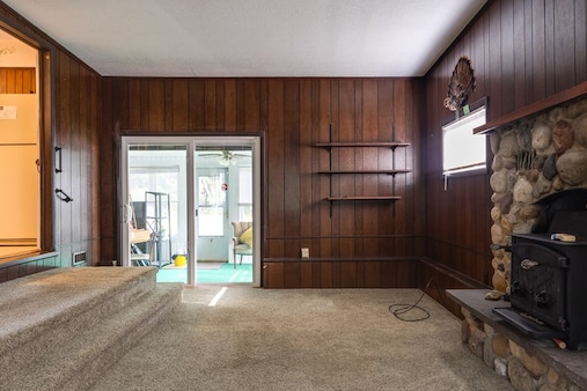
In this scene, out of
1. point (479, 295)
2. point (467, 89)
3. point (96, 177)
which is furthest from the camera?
point (96, 177)

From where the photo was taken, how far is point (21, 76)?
3955mm

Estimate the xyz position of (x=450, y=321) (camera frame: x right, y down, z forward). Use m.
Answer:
(1.44, 1.15, 3.31)

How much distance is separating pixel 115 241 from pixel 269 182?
80.6 inches

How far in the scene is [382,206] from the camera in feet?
15.1

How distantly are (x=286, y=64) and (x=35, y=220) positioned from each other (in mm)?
3038

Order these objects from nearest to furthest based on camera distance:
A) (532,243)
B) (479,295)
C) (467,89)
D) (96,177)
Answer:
1. (532,243)
2. (479,295)
3. (467,89)
4. (96,177)

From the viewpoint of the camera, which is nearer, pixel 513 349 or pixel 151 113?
pixel 513 349

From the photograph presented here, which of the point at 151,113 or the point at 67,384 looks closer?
the point at 67,384

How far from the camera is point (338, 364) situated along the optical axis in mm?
2463

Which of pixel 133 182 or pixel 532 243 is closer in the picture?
pixel 532 243

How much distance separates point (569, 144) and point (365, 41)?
2.22 m

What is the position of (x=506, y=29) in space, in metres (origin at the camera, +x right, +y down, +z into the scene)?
(1.57, -1.22, 2.67)

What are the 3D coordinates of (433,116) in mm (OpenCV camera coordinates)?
(1631, -920, 4248)

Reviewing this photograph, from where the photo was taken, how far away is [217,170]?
4869 millimetres

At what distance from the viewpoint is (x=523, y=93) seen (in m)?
2.49

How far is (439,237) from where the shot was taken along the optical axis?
13.4 feet

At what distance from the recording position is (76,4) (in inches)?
117

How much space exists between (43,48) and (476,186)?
4172 millimetres

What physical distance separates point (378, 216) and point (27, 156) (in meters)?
3.83

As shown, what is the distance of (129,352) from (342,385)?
1582mm

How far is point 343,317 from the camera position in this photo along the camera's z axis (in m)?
3.45

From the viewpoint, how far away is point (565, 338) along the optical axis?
168 cm
